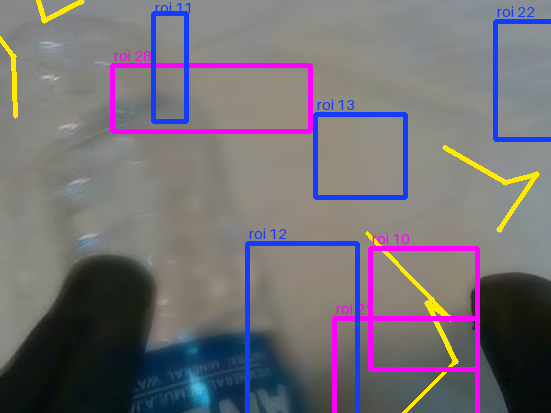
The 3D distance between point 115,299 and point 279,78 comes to 13 centimeters.
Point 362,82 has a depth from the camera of 18 centimeters.
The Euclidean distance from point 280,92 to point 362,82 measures 3 centimeters.
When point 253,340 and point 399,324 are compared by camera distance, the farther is point 399,324.
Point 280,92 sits 19 centimeters from the camera.
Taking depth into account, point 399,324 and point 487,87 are 9 centimeters apart.
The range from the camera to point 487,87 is 18 centimeters.
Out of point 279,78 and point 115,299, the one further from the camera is point 279,78.
